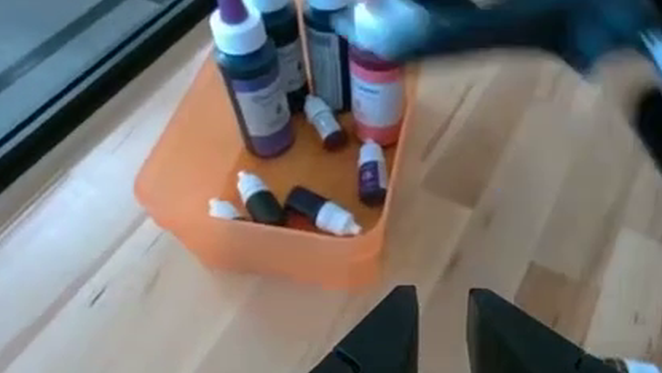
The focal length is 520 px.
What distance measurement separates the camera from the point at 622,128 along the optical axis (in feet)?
1.19

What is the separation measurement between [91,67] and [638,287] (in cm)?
41.3

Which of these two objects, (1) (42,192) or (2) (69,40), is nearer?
(1) (42,192)

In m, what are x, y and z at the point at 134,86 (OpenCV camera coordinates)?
(-0.150, -0.076, 0.432)

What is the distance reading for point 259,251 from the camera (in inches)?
11.06

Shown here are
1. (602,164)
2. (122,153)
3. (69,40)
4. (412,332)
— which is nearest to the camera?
(412,332)

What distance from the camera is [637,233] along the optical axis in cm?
30.7

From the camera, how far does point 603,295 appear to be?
0.28 meters

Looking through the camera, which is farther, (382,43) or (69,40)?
(69,40)

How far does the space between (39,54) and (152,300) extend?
1804 mm

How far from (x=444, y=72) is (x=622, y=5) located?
26.1 centimetres

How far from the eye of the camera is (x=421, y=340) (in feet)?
0.92

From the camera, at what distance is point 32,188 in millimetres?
375

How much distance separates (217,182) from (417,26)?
7.82 inches

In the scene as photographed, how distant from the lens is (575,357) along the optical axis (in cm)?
6.9

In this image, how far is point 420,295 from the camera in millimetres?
297

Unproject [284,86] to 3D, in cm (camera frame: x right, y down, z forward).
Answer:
(-3.0, -6.7, 36.3)
